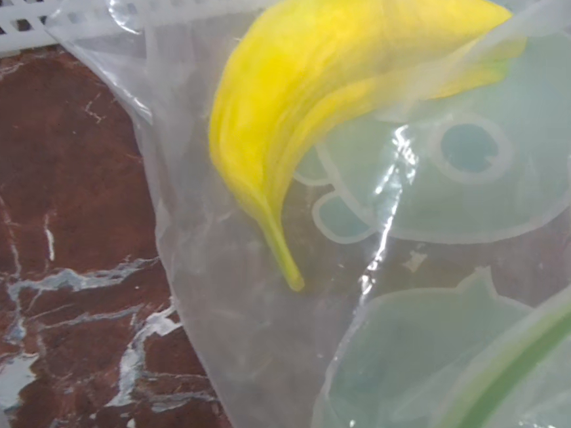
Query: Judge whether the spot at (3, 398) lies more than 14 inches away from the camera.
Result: No
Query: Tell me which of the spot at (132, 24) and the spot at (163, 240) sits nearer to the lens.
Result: The spot at (163, 240)
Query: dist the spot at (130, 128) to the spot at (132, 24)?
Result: Approx. 1.8 inches
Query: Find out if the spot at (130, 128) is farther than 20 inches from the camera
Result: No
